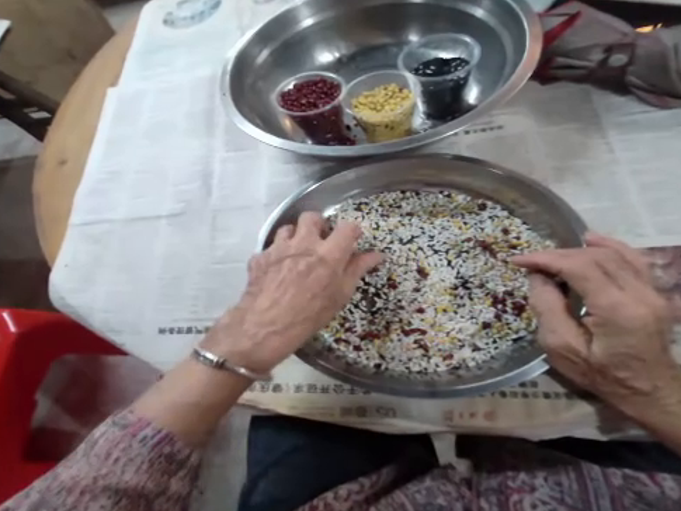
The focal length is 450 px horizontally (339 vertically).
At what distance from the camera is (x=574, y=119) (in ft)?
1.341

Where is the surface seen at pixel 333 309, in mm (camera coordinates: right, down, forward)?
(-6, 47, 305)

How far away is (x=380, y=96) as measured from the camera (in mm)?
387

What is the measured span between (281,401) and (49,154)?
1.644 ft

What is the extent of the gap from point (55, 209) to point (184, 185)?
0.591ft

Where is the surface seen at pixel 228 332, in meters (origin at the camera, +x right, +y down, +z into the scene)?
(-0.071, 0.063, 0.279)

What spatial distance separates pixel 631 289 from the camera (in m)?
0.279

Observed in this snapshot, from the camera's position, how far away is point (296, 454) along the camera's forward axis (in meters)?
0.377

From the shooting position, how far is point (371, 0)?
381 millimetres

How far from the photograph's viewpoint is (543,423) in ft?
1.086

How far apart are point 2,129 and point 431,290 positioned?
67.31 inches

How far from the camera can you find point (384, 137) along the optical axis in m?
0.400

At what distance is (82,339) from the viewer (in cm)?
57.2

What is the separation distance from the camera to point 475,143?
0.420 meters

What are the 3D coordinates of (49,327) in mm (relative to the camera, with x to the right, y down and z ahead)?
(-377, 123, 547)

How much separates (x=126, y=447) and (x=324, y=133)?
36.0 cm
